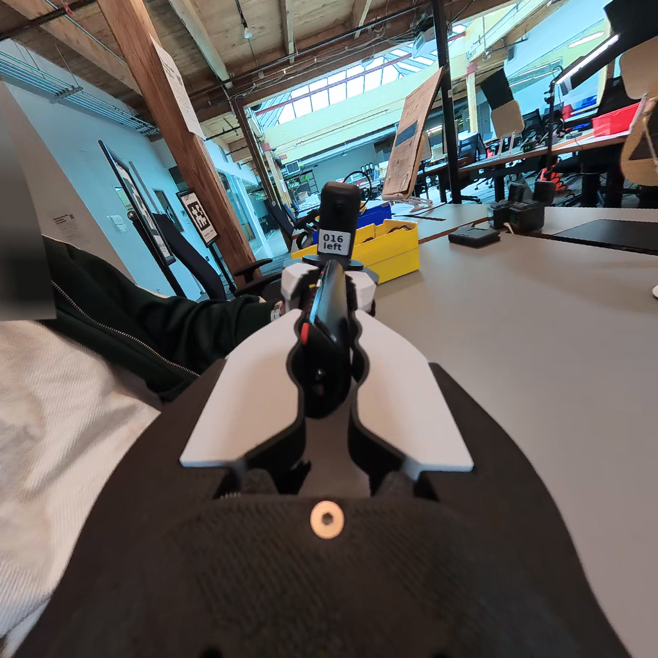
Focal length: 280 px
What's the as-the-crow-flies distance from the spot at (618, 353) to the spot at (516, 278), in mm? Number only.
223
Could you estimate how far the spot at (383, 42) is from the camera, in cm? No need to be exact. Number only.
494
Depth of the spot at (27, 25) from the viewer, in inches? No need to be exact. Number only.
98
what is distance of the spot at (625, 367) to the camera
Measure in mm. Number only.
248
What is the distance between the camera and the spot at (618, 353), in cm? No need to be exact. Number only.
26
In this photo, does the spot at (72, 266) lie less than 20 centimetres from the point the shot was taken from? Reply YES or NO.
NO
